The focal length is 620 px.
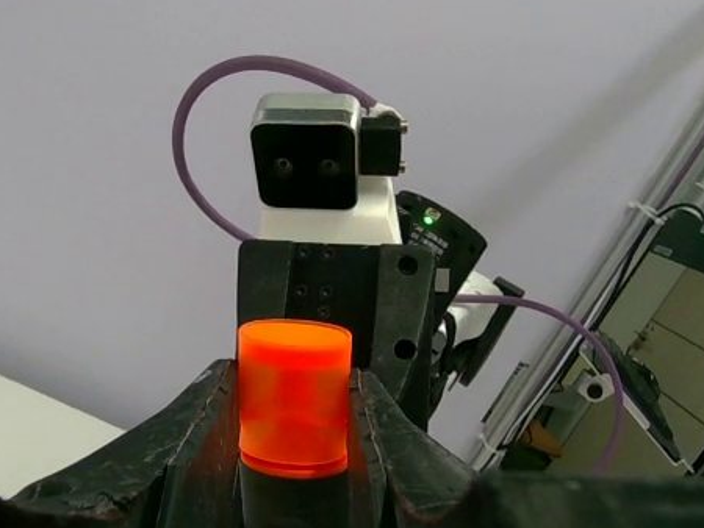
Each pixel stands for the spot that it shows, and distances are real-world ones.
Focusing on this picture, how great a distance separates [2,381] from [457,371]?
0.553m

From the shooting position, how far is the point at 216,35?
714 mm

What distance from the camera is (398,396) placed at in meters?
0.201

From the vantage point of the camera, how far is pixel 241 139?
29.16 inches

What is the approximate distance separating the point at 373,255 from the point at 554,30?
1.960 ft

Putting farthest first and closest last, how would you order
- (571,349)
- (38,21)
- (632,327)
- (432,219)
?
(632,327) > (571,349) > (38,21) > (432,219)

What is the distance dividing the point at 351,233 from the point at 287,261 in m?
0.036

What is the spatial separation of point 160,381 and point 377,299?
0.652 m

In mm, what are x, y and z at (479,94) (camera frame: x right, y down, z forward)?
(147, -196, 741)

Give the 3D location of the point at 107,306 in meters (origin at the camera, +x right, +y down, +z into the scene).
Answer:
(-0.316, 0.056, 0.774)

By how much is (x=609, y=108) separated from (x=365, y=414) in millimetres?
733

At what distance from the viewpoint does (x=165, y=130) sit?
28.90 inches

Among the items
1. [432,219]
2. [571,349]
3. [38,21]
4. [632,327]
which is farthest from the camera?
[632,327]

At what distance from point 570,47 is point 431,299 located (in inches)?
24.05

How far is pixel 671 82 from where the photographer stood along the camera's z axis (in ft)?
2.452

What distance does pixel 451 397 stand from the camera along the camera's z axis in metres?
0.829

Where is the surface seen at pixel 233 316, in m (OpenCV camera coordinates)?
(-0.153, 0.068, 0.786)

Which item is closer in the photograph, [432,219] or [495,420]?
[432,219]

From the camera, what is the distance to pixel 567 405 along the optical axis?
93.9 centimetres

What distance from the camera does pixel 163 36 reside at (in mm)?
712

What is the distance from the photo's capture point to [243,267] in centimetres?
23.1

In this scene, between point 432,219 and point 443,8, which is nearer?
point 432,219

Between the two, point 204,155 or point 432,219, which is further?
point 204,155
